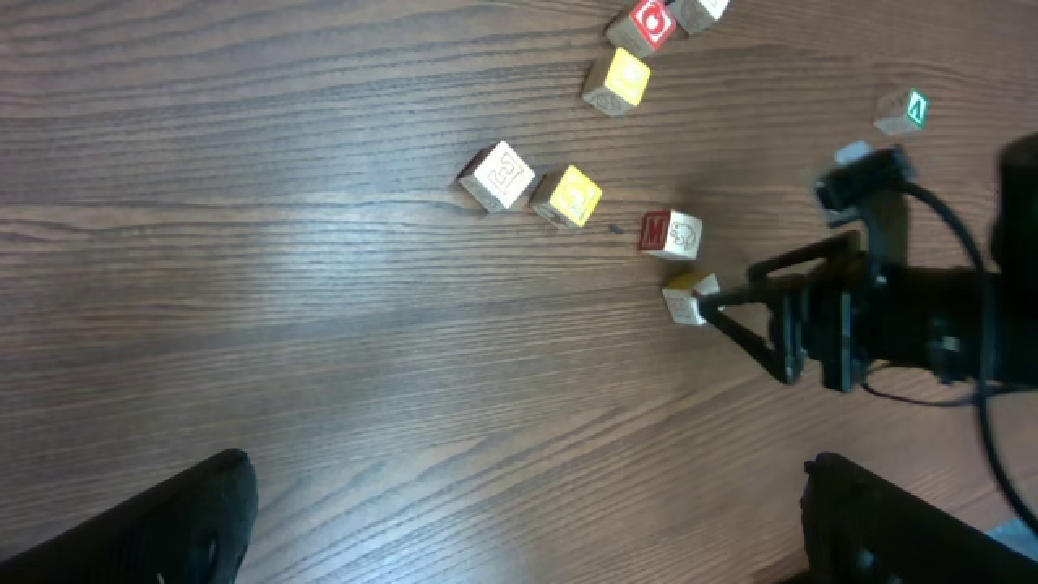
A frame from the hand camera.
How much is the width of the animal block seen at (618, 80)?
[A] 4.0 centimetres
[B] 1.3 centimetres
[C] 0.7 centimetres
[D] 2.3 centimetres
A
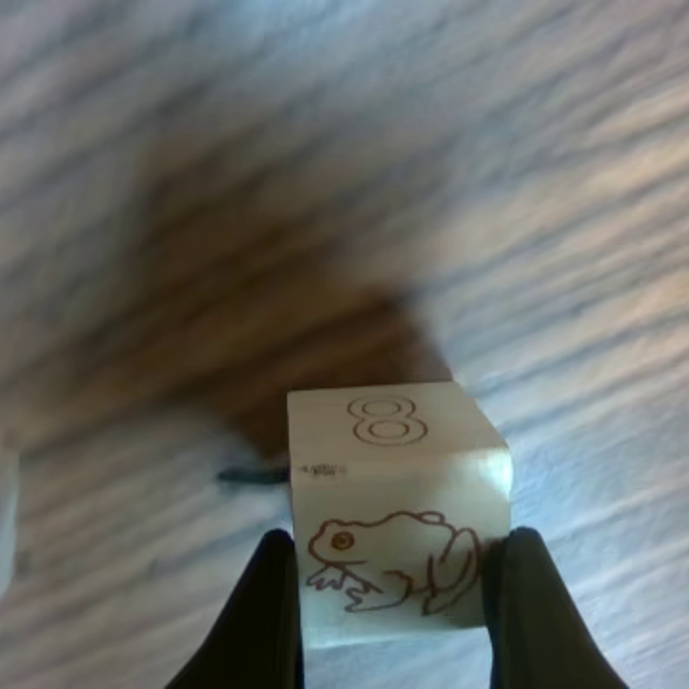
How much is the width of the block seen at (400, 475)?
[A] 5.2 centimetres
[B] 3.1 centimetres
B
